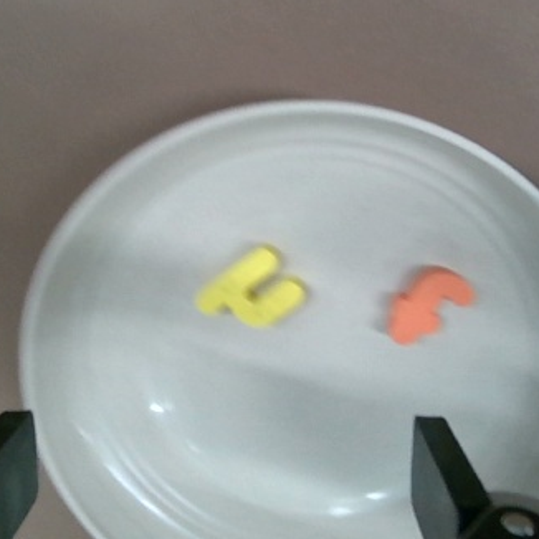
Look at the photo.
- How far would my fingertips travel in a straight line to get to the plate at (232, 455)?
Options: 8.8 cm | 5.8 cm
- 8.8 cm
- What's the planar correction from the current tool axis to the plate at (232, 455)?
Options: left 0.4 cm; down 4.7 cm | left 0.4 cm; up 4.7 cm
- left 0.4 cm; down 4.7 cm
